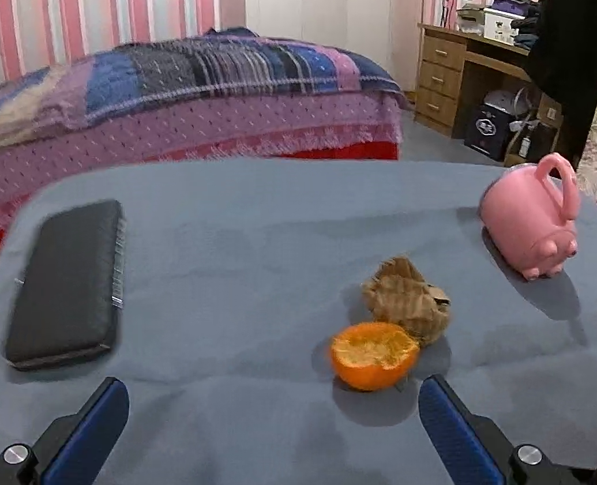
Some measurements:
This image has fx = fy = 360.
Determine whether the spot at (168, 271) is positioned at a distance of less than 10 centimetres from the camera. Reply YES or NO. NO
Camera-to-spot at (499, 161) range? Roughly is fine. approx. 191 centimetres
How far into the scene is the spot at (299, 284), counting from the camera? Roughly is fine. approx. 23 centimetres
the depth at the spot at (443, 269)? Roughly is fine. approx. 25 centimetres
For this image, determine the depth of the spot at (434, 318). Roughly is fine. approx. 18 centimetres
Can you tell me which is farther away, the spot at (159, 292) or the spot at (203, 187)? the spot at (203, 187)
